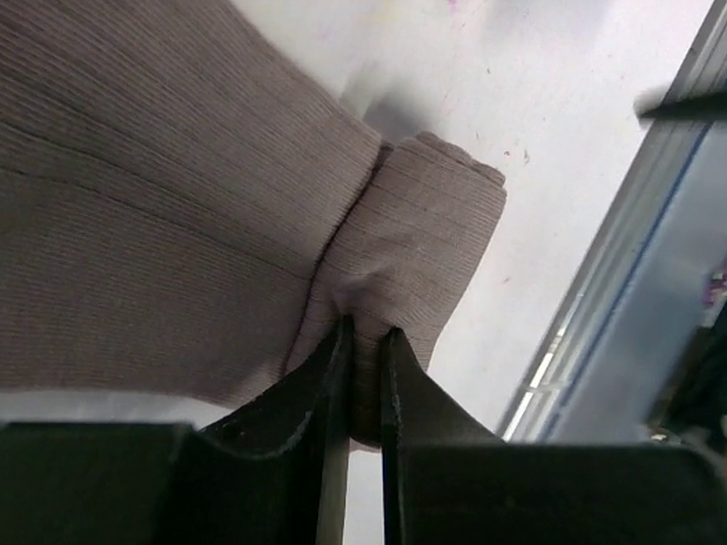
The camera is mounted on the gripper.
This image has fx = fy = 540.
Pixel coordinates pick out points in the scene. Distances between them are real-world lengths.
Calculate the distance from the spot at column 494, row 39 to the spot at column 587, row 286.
About 0.193 m.
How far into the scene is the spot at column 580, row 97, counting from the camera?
About 0.214 m.
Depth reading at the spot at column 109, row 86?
About 0.094 m.
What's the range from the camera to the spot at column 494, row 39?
About 0.162 m.
